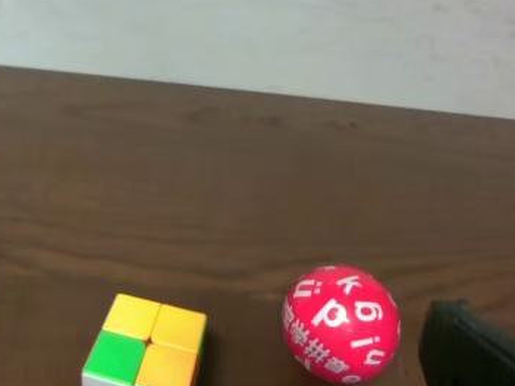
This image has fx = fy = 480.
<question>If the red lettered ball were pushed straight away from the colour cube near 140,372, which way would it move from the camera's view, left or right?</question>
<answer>Right</answer>
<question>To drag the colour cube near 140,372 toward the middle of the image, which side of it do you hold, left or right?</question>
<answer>Right</answer>
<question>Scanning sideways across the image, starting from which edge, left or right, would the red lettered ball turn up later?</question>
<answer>Left</answer>
